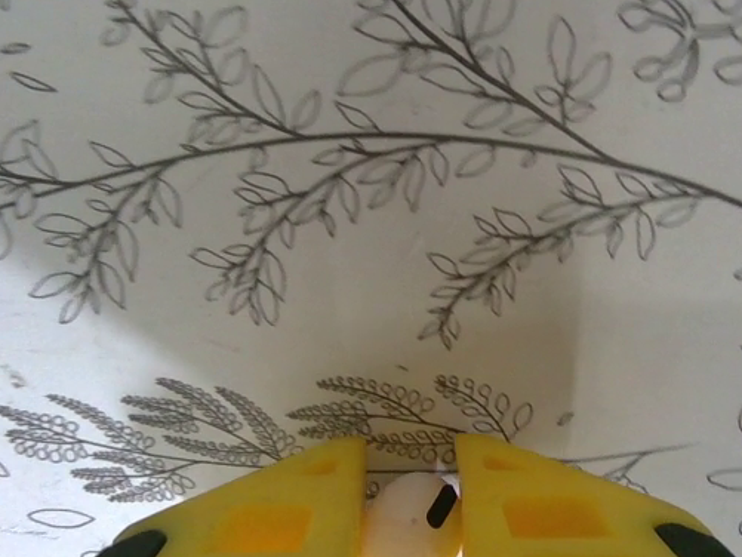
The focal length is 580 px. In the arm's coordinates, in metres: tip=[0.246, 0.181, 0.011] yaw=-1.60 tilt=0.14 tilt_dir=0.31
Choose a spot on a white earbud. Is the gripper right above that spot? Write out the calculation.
White earbud: at (405, 541)
Going straight down, the gripper lands at: (408, 464)
Gap right in the picture: about 0.000 m
Gap up in the picture: about -0.005 m
Picture right, in the arm's axes = (cos(yaw), sin(yaw)) = (cos(-1.60), sin(-1.60)) = (-0.029, -1.000)
Picture up, in the arm's axes = (-sin(yaw), cos(yaw)) = (1.000, -0.029)
Move = gap right * picture right + gap up * picture up = 0.000 * (-0.029, -1.000) + (-0.005) * (1.000, -0.029) = (-0.005, 0.000) m
Goal = tip + move = (0.246, 0.181) + (-0.005, 0.000) = (0.241, 0.181) m
Length of the move = sqrt((-0.005)^2 + 0.000^2) = 0.005 m
Lined up (within 0.02 m)? 0.005 < 0.02, so yes
